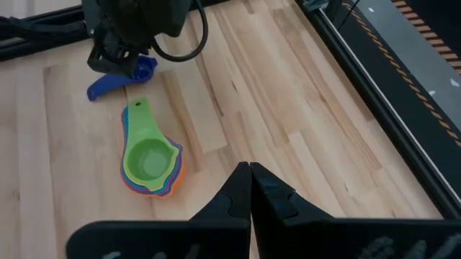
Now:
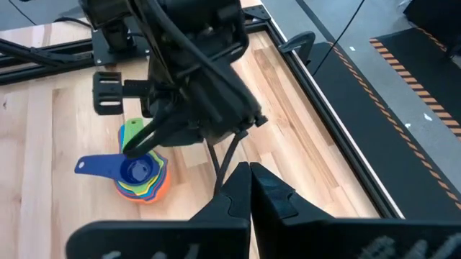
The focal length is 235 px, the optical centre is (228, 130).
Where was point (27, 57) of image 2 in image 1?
[10, 31]
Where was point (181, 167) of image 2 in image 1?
[198, 153]
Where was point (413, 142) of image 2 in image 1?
[437, 111]
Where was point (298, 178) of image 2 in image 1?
[333, 160]
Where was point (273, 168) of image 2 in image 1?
[303, 150]
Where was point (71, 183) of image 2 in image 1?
[74, 175]
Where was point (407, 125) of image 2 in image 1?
[431, 93]
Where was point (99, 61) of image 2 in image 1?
[92, 31]
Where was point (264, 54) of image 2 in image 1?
[285, 15]
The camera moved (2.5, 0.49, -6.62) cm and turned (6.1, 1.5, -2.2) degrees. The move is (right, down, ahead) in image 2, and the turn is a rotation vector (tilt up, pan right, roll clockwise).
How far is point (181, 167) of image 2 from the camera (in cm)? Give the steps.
Match in image 1: (198, 153)
Lens distortion: small
With the camera's turn undone = (198, 153) rotated by (-6.1, -1.5, 2.2) degrees = (190, 177)
Disparity in y = 177 - 167 = 10 px
Pixels from centre = 177 - 130 = 47 px
Depth = (focal length · move down - pixels from centre · move ahead) / disparity = (235 · 0.49 - 47 · (-6.62)) / 10 = (115.15 - (-311.14)) / 10 = 426.29 / 10 = 42.6 cm
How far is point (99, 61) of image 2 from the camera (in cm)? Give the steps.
Match in image 1: (92, 31)
Lens distortion: small
With the camera's turn undone = (92, 31) rotated by (-6.1, -1.5, 2.2) degrees = (93, 53)
Disparity in y = 53 - 61 = -8 px, too small to triangulate
Depth ≈ 51.1 cm
